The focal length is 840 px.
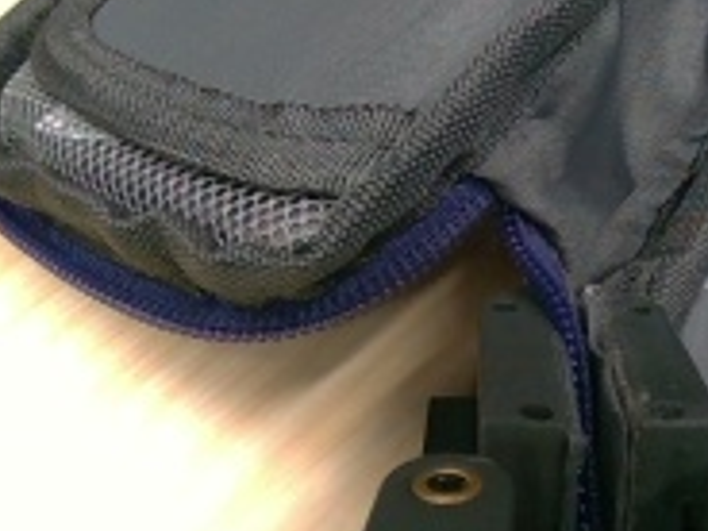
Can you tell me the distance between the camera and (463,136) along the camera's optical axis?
105 millimetres

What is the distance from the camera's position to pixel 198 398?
131mm

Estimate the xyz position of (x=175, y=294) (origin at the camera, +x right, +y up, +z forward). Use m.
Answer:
(-0.023, -0.004, 0.118)

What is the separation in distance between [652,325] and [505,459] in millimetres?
27

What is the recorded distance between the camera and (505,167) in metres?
0.114

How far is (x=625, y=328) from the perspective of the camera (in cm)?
8.9

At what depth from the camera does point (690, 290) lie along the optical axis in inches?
4.69

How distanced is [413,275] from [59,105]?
4.9 cm

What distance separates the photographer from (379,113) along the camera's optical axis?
0.100 metres

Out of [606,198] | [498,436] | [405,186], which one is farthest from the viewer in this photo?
[606,198]

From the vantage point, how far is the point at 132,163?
0.341 feet

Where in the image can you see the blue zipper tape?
(582, 409)

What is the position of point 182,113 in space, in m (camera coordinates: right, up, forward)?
(-0.019, 0.018, 0.104)

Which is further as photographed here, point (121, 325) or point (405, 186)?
point (121, 325)

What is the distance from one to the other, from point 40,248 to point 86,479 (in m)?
0.034

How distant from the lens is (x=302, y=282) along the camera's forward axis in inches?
3.88

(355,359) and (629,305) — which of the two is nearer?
(629,305)
